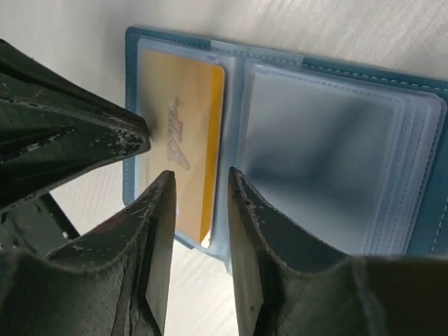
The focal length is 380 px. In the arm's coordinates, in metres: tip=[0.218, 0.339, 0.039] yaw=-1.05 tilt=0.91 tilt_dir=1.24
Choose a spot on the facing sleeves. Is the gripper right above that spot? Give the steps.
Facing sleeves: pixel (328, 152)
Where the gripper would land: (238, 162)
Offset right in the picture ≈ 0.040 m
Offset up in the picture ≈ 0.013 m
Picture right, in the arm's axes = (cos(yaw), sin(yaw)) = (cos(-1.05), sin(-1.05)) = (0.498, -0.867)
Picture up, in the arm's axes = (-sin(yaw), cos(yaw)) = (0.867, 0.498)
Move = offset right · picture right + offset up · picture up = 0.040 · (0.498, -0.867) + 0.013 · (0.867, 0.498) = (0.031, -0.028) m
Goal = tip + move = (0.218, 0.339) + (0.031, -0.028) = (0.249, 0.311) m
Distance to move = √(0.031² + (-0.028)²) = 0.042 m
Lined up (within 0.02 m)? 0.042 ≥ 0.02, so no
